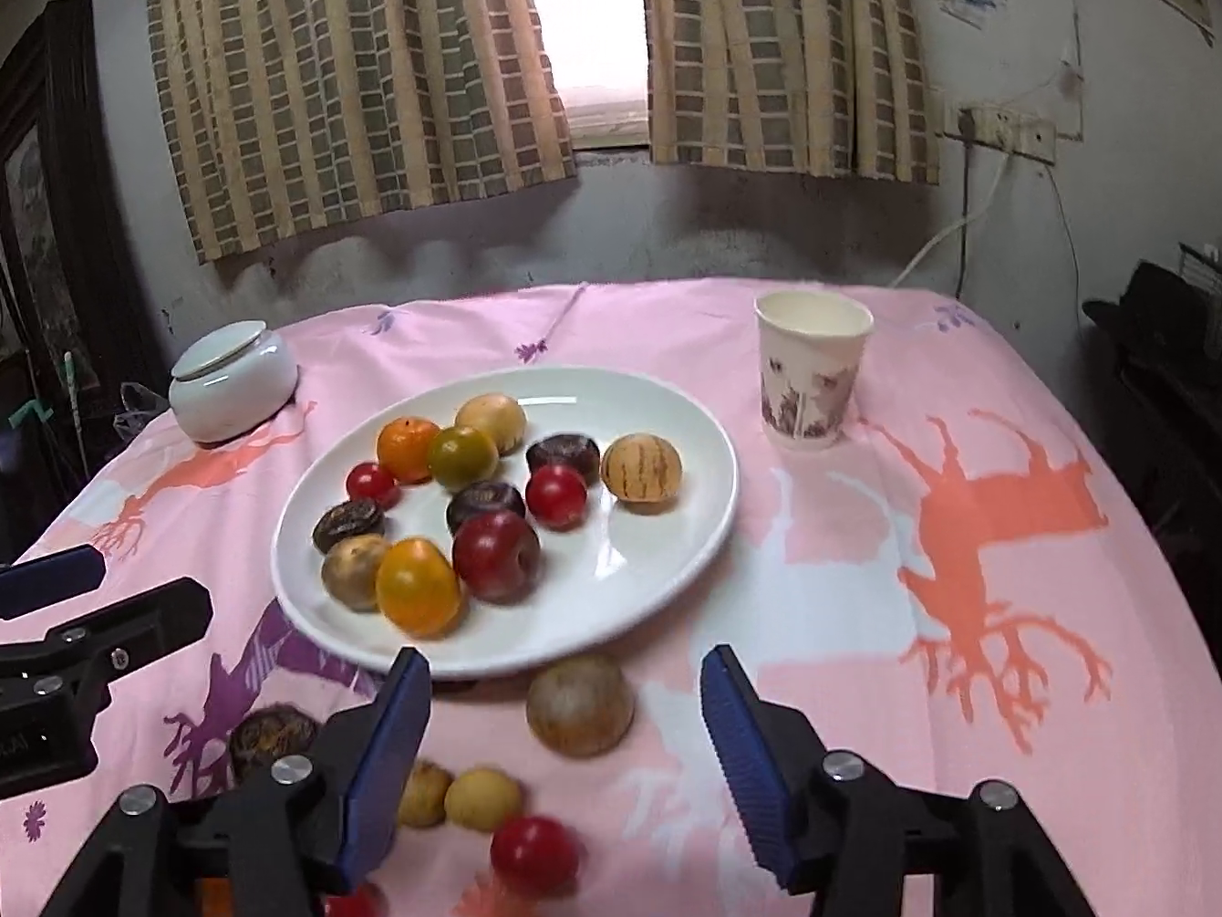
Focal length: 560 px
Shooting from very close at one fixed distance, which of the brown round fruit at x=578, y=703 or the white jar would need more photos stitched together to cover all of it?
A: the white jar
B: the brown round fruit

A: the white jar

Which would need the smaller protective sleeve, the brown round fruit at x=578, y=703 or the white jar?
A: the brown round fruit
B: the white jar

A: the brown round fruit

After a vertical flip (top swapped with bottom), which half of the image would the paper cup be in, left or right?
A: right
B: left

A: right

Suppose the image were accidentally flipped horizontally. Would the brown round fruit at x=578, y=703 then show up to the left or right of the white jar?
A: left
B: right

A: left

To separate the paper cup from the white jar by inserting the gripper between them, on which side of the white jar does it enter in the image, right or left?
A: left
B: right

B: right

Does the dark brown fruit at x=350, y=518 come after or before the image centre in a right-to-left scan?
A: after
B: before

A: after

